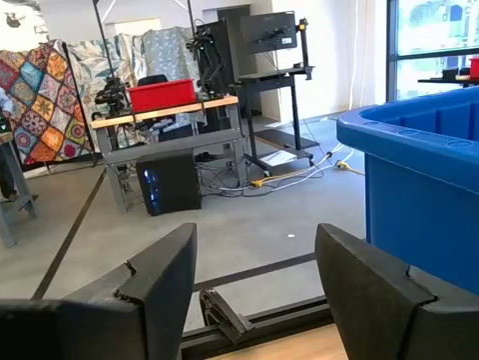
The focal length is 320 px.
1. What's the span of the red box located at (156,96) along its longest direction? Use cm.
approximately 53 centimeters
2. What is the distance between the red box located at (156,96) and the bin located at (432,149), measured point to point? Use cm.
approximately 270 centimeters
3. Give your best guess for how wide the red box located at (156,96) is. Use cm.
approximately 20 centimeters
